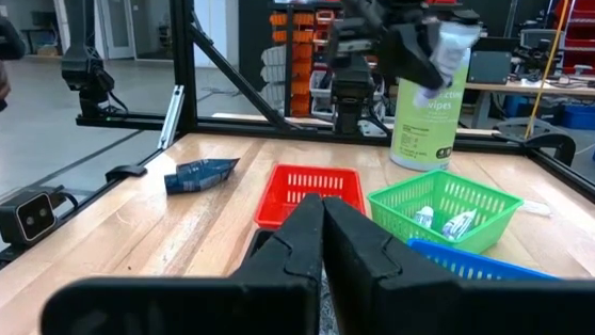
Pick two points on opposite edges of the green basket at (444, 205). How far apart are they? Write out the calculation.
True span ≈ 16.7 cm
Opposite edges: (367, 196), (510, 220)
Span in pixels = √((510 - 367)² + (220 - 196)²) = 145 px
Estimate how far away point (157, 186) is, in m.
0.544
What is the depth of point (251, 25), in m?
4.603
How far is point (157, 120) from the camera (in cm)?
86.6
